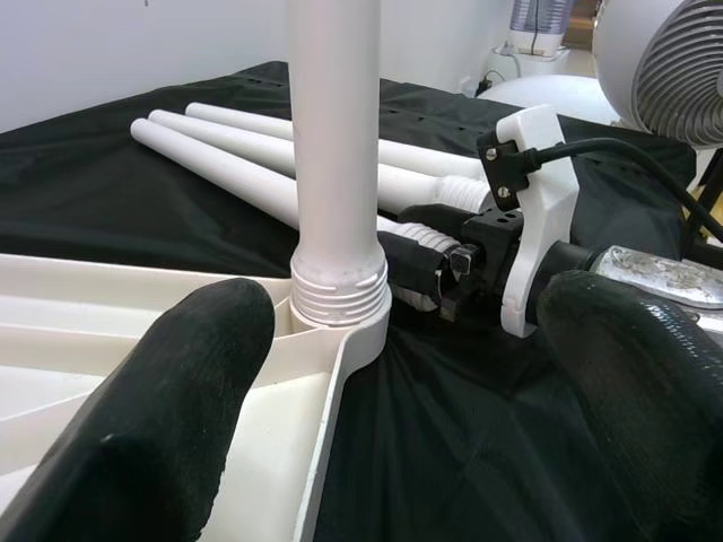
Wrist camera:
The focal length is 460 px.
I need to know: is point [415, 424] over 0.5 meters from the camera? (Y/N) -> N
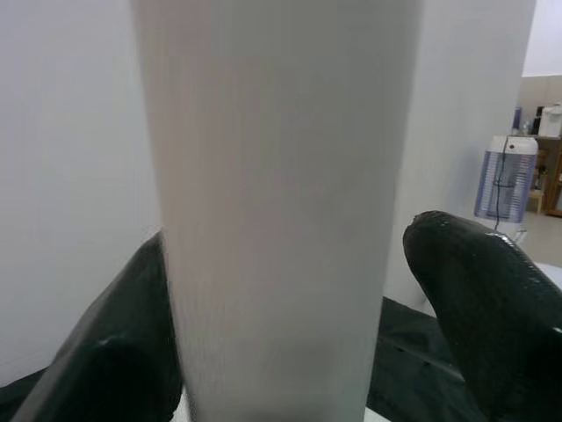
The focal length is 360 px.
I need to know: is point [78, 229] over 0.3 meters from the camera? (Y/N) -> Y
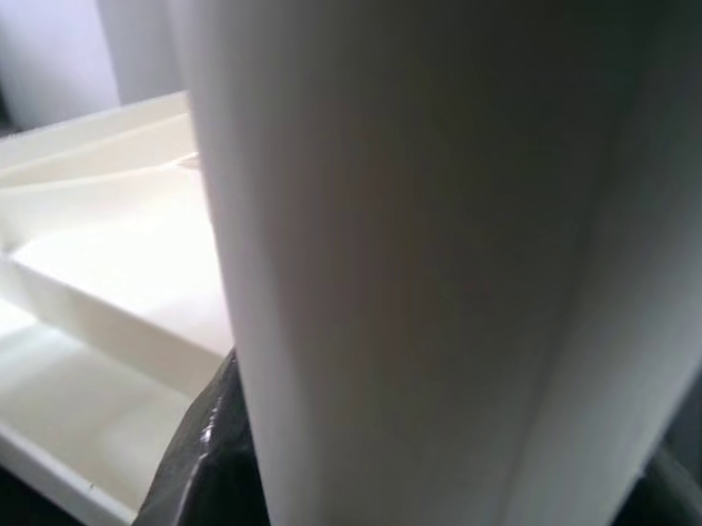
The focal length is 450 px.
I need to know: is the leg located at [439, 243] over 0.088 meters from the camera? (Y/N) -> N
